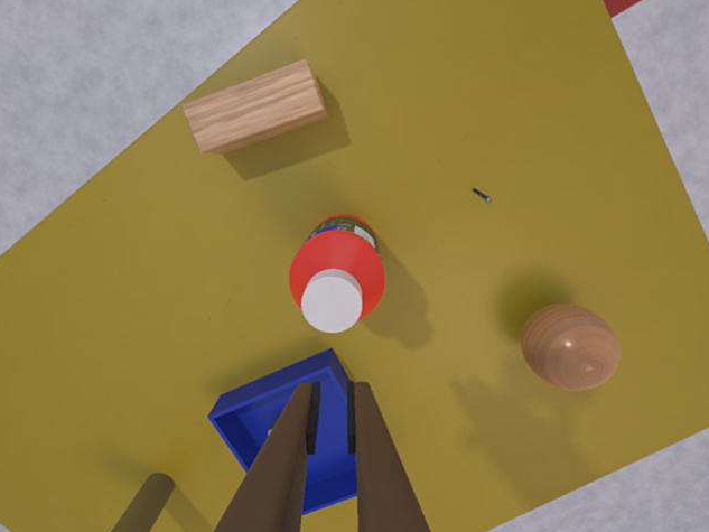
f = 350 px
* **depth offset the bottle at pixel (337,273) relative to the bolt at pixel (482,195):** -101 millimeters
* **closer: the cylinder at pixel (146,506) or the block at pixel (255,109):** the block
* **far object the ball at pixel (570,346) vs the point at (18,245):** the point at (18,245)
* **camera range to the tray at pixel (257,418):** 337 millimeters
